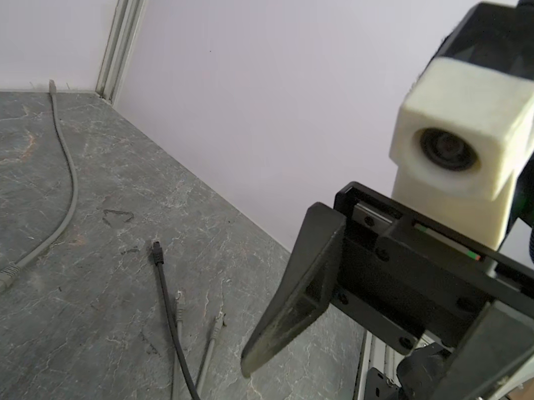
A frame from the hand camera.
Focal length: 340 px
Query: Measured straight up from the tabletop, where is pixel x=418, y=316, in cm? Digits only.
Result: 24.7
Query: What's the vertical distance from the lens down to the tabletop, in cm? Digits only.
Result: 32.1
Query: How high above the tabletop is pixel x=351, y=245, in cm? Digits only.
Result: 25.1
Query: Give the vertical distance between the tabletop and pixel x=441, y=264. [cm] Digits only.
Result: 28.0
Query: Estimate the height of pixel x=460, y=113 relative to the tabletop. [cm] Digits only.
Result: 32.5
